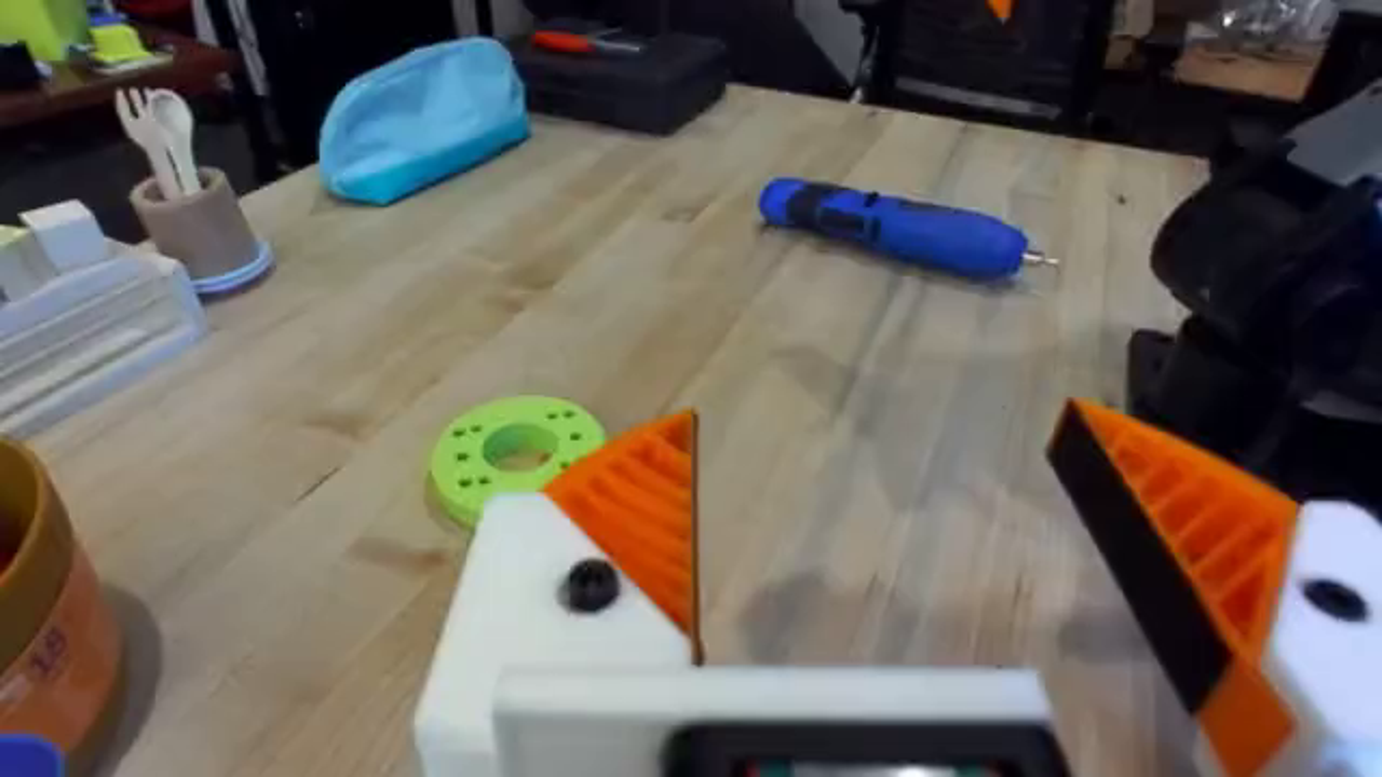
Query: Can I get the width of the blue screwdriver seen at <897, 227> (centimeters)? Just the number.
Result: 5
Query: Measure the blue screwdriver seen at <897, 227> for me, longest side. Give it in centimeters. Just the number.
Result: 23
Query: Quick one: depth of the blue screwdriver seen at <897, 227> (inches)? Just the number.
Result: 23
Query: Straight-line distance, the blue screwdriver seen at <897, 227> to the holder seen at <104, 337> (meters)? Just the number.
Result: 0.52
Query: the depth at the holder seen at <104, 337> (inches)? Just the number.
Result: 18
